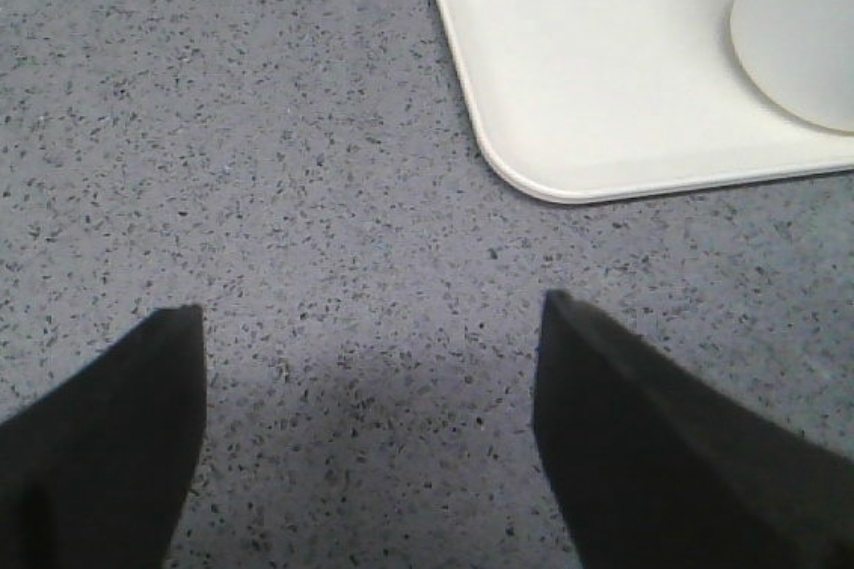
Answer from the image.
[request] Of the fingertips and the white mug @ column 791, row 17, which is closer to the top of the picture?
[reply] the white mug @ column 791, row 17
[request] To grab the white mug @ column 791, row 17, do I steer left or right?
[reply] right
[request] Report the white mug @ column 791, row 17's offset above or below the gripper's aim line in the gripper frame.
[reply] up: 3.4 centimeters
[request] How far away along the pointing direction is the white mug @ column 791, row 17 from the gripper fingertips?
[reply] about 16.9 centimeters
